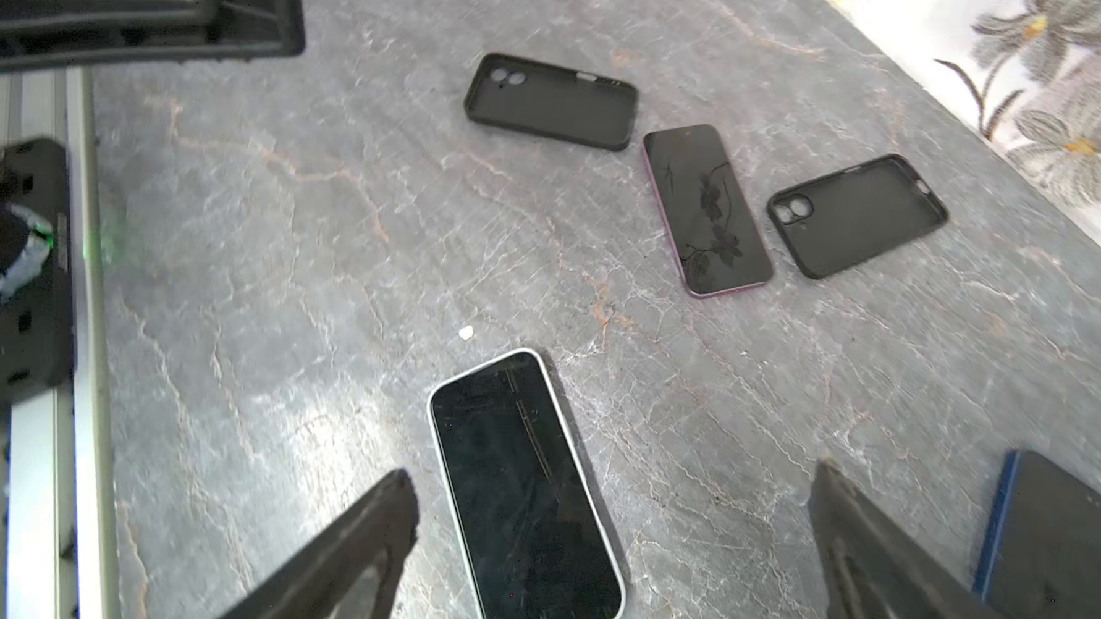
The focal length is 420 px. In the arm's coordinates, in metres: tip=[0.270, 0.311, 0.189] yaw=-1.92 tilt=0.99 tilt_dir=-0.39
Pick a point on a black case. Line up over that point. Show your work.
Black case: pixel (570, 105)
Going straight down, the gripper lands at: (584, 506)
Error right in the picture ≈ -0.021 m
Error up in the picture ≈ 0.299 m
Picture right, in the arm's axes = (cos(yaw), sin(yaw)) = (cos(-1.92), sin(-1.92)) = (-0.342, -0.940)
Picture up, in the arm's axes = (-sin(yaw), cos(yaw)) = (0.940, -0.342)
Move = error right × picture right + error up × picture up = -0.021 × (-0.342, -0.940) + 0.299 × (0.940, -0.342) = (0.288, -0.083) m
Goal = tip + move = (0.270, 0.311) + (0.288, -0.083) = (0.558, 0.228) m
Distance to move = √(0.288² + (-0.083)²) = 0.300 m
Lined up to begin with (within 0.02 m)? 0.300 ≥ 0.02, so no
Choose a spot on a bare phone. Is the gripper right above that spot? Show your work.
Bare phone: pixel (714, 233)
Going straight down, the gripper lands at: (584, 506)
Error right in the picture ≈ 0.097 m
Error up in the picture ≈ 0.175 m
Picture right, in the arm's axes = (cos(yaw), sin(yaw)) = (cos(-1.92), sin(-1.92)) = (-0.342, -0.940)
Picture up, in the arm's axes = (-sin(yaw), cos(yaw)) = (0.940, -0.342)
Move = error right × picture right + error up × picture up = 0.097 × (-0.342, -0.940) + 0.175 × (0.940, -0.342) = (0.131, -0.151) m
Goal = tip + move = (0.270, 0.311) + (0.131, -0.151) = (0.401, 0.160) m
Distance to move = √(0.131² + (-0.151)²) = 0.200 m
Lined up (within 0.02 m)? 0.200 ≥ 0.02, so no
